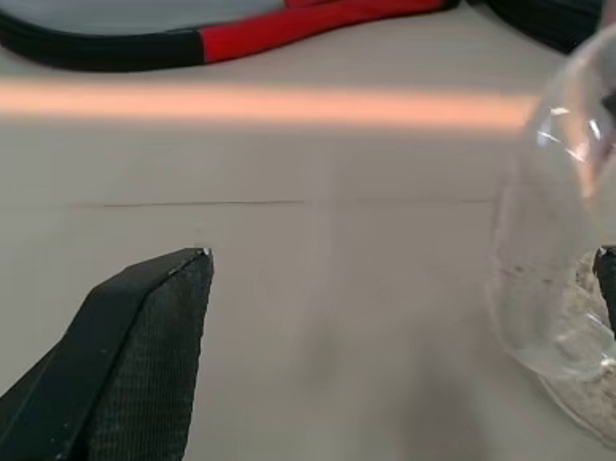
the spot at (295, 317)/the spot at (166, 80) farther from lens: The spot at (166, 80).
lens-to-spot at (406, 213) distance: 7.8 inches.
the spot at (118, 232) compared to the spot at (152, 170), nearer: The spot at (118, 232).
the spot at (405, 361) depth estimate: 5.9 inches.
